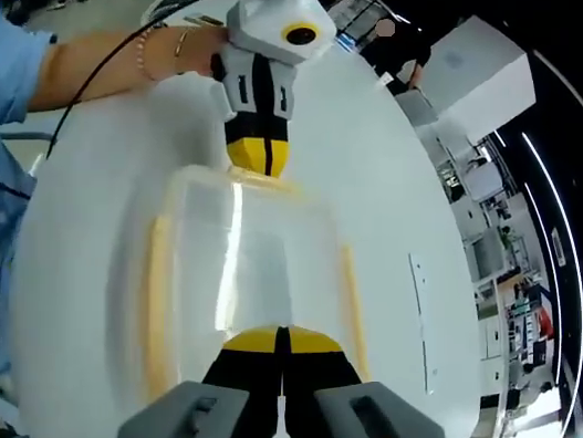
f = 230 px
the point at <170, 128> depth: 8.9in
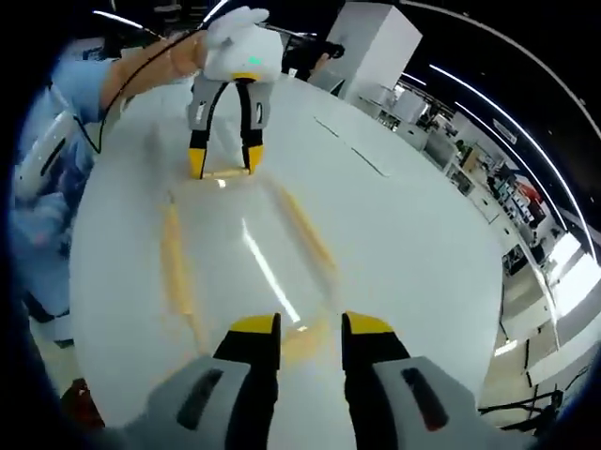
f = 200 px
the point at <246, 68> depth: 5.8in
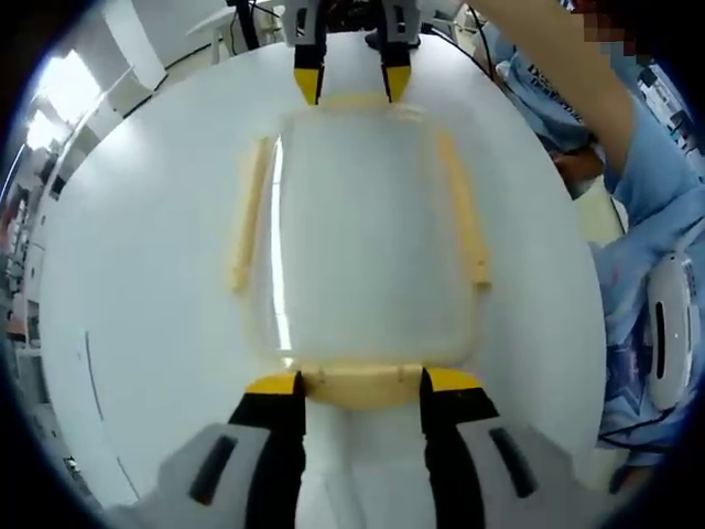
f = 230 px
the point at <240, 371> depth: 4.7in
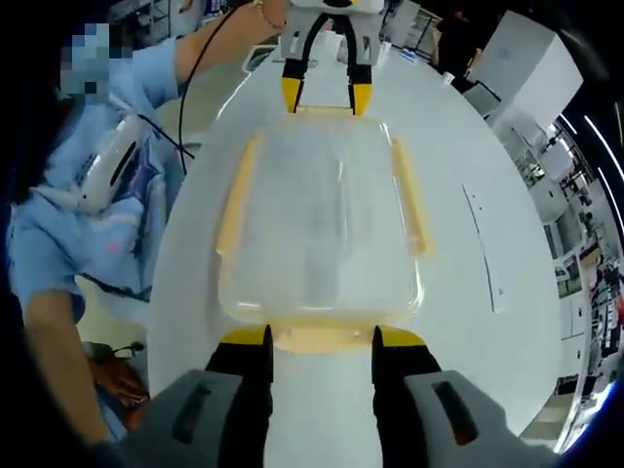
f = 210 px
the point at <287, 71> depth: 6.2in
